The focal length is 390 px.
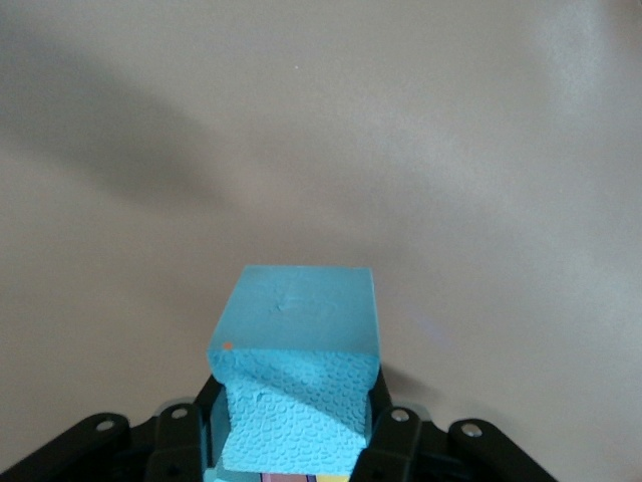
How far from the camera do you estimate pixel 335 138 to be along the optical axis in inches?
12.97

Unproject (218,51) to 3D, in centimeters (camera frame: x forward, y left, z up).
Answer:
(28.4, 7.8, 14.2)

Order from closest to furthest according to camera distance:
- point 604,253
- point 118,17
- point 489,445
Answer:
point 489,445 → point 118,17 → point 604,253

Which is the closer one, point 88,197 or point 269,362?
point 269,362

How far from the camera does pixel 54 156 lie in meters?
0.293

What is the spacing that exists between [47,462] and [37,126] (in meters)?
0.276

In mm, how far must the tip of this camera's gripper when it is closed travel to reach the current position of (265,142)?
217

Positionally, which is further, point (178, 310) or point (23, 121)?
point (178, 310)

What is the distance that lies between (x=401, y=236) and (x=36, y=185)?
1.033 ft

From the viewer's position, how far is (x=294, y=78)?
30.2cm

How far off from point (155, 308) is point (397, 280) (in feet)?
0.792

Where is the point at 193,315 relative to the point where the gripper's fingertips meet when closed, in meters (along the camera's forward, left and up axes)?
(0.215, 0.118, -0.007)

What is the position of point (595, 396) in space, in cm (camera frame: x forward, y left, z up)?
(57.8, -40.7, -22.6)

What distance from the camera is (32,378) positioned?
37.4 centimetres

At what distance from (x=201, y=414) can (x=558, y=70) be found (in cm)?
39.0

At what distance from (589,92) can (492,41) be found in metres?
0.116

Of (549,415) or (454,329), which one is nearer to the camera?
(454,329)

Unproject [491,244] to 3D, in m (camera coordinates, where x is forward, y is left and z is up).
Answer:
(0.412, -0.177, 0.001)

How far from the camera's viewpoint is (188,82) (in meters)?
0.289

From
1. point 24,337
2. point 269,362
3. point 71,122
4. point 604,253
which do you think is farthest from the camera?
point 604,253

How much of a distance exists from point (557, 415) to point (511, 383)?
0.435ft

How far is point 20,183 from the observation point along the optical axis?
29.6 centimetres

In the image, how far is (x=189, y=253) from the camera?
0.349 meters

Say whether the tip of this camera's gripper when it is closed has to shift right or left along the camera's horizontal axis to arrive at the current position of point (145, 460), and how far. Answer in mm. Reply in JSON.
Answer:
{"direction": "left", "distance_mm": 38}

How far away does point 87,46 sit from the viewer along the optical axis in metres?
0.267

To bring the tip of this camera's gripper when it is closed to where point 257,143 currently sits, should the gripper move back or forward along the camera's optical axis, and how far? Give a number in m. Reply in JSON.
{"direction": "forward", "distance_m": 0.154}

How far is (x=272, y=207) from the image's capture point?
346 millimetres
